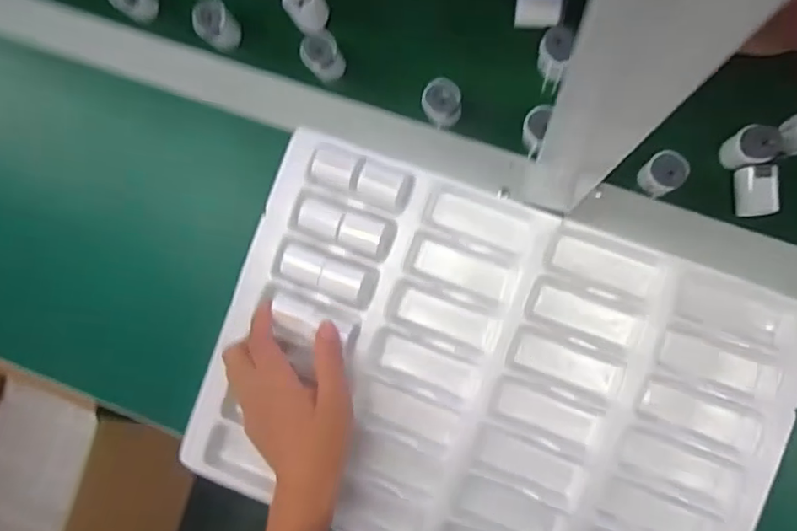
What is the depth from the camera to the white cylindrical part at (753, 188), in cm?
47.1
